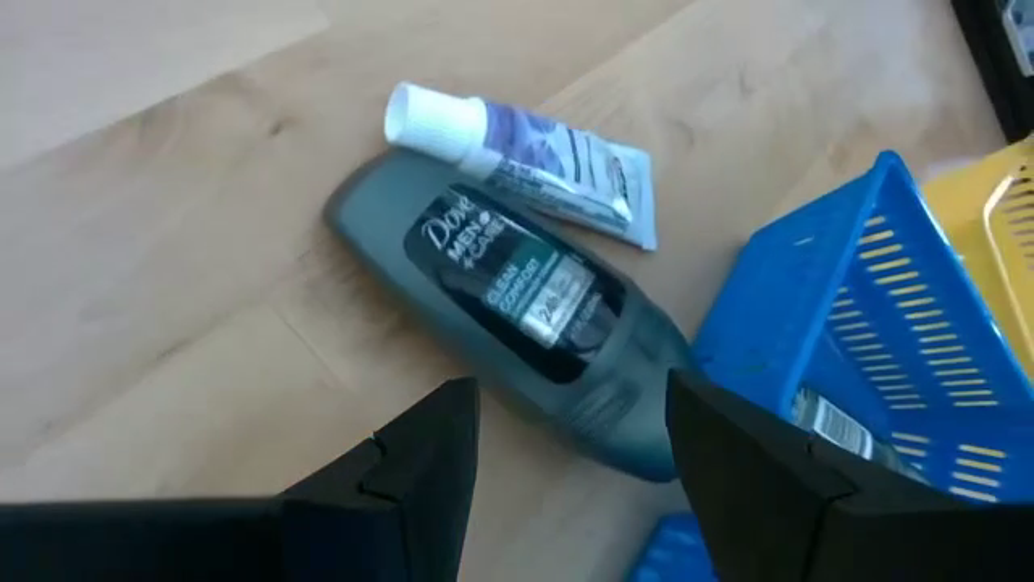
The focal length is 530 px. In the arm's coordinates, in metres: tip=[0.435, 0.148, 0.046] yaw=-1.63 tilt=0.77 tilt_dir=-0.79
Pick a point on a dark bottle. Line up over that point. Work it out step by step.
Dark bottle: pixel (517, 330)
Spot straight below the gripper: (538, 388)
Offset right in the image ≈ -0.005 m
Offset up in the image ≈ 0.013 m
Image right, in the arm's axes = (cos(yaw), sin(yaw)) = (cos(-1.63), sin(-1.63)) = (-0.059, -0.998)
Image up, in the arm's axes = (-sin(yaw), cos(yaw)) = (0.998, -0.059)
Move = offset right * image right + offset up * image up = -0.005 * (-0.059, -0.998) + 0.013 * (0.998, -0.059) = (0.013, 0.004) m
Goal = tip + move = (0.435, 0.148) + (0.013, 0.004) = (0.448, 0.152) m
Length of the move = sqrt(0.013^2 + 0.004^2) = 0.014 m
Already lined up (within 0.02 m)? 0.014 < 0.02, so yes
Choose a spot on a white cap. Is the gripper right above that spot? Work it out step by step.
White cap: pixel (433, 122)
Spot straight below the gripper: (538, 388)
Offset right in the image ≈ -0.022 m
Offset up in the image ≈ 0.066 m
Image right, in the arm's axes = (cos(yaw), sin(yaw)) = (cos(-1.63), sin(-1.63)) = (-0.059, -0.998)
Image up, in the arm's axes = (-sin(yaw), cos(yaw)) = (0.998, -0.059)
Move = offset right * image right + offset up * image up = -0.022 * (-0.059, -0.998) + 0.066 * (0.998, -0.059) = (0.067, 0.018) m
Goal = tip + move = (0.435, 0.148) + (0.067, 0.018) = (0.502, 0.166) m
Length of the move = sqrt(0.067^2 + 0.018^2) = 0.069 m
Lined up (within 0.02 m)? 0.069 >= 0.02, so no
